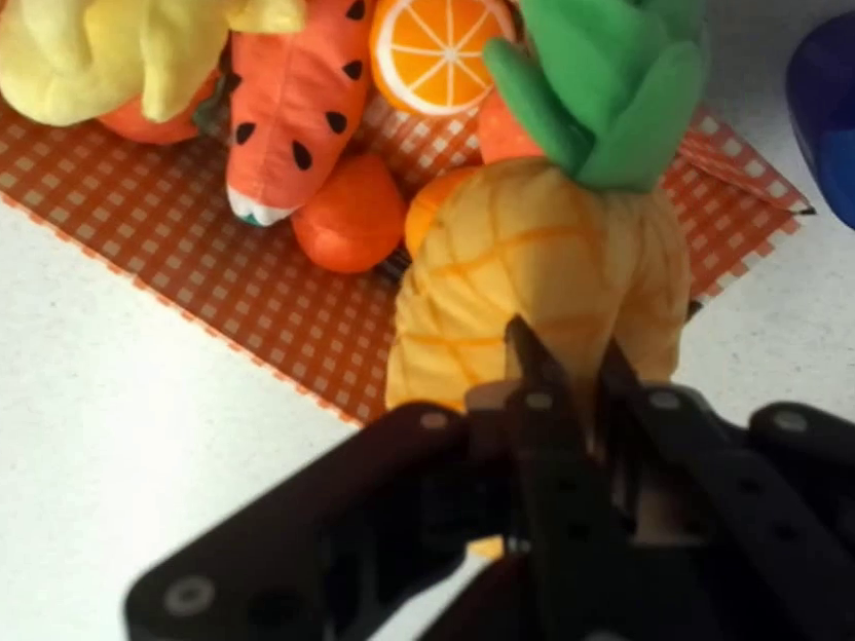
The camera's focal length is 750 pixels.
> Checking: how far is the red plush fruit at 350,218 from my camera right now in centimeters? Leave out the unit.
30.7
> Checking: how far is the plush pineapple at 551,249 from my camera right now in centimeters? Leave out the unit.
15.7
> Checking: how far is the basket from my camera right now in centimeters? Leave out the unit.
29.6
